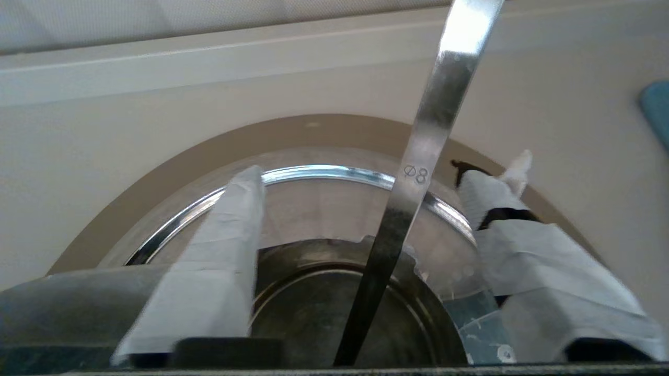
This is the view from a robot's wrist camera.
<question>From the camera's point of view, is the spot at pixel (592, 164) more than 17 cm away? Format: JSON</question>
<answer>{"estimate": true}</answer>
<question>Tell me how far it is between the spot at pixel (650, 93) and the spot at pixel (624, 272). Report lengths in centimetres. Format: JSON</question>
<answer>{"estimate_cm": 13.4}</answer>
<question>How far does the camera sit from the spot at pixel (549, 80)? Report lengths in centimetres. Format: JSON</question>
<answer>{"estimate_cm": 24.1}</answer>
